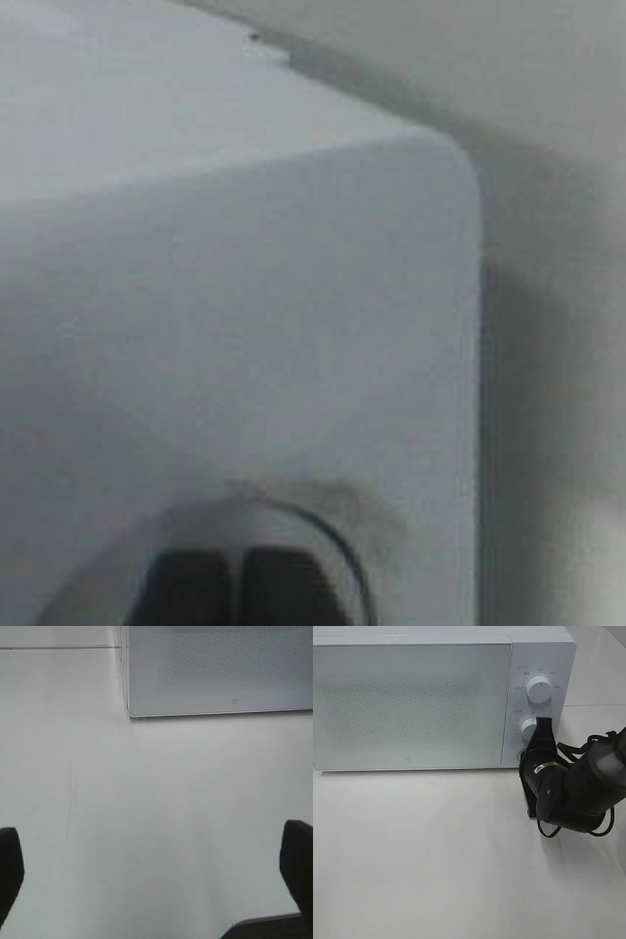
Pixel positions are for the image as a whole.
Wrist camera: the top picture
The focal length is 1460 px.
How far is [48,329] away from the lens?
0.11 meters

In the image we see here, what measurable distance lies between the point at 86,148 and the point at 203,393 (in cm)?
2.2

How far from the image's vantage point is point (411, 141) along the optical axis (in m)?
0.12

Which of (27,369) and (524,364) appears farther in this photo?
(524,364)

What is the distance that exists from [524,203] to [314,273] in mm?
38

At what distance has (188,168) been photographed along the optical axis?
0.363 feet

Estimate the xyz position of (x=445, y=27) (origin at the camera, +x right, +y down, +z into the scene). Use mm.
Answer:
(14, -30, 154)

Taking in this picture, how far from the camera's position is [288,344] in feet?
0.38

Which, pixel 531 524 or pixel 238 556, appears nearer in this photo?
pixel 238 556

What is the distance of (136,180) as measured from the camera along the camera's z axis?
0.11 meters

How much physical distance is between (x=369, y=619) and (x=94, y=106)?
5.2cm

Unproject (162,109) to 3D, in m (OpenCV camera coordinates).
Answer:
(-0.013, -0.018, 0.129)

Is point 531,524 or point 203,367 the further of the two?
point 531,524

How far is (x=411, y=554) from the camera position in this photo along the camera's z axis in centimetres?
13.0

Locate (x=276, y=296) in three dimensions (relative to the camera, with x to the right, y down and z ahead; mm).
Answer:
(-3, -1, 115)

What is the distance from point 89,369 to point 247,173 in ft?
0.06

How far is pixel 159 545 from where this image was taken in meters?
0.12

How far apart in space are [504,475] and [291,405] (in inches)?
1.88

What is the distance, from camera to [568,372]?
14.6cm

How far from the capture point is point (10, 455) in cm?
10.8

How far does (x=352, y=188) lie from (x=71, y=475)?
32 mm
